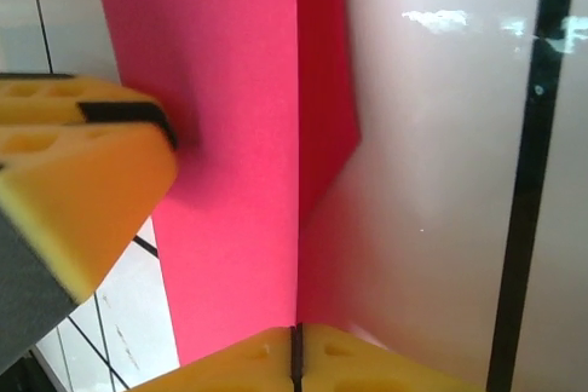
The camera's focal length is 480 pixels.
From the end effector's own viewpoint, up or down to point at the paper @ 217,62? Answer: Should be up.
tcp to the paper @ 217,62 along the approach axis, how far
Use mm. Answer: 35 mm forward.
What's the sideways correction so the jaws line up with the paper @ 217,62? Use mm. Answer: 17 mm left or so.
